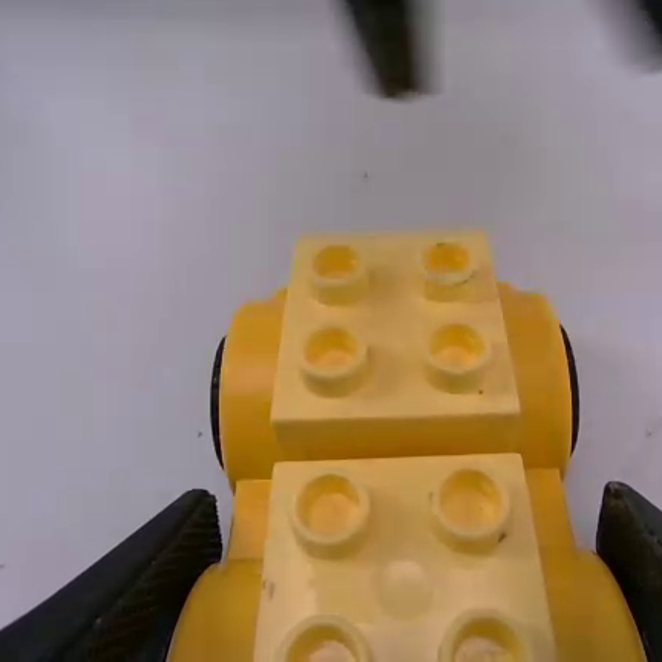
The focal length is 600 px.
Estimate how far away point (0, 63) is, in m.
0.225
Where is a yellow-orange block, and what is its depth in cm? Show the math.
Position in the image: (394, 362)
Endpoints: (280, 348), (506, 341)
Size in the image = √((506 - 280)² + (348 - 341)²) = 226 px
Physical size ≈ 3.1 cm
Depth = focal length · physical size / size in the image = 600 · 3.1 / 226 = 8.2 cm
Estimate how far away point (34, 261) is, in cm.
15.7
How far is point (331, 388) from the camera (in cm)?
7.6
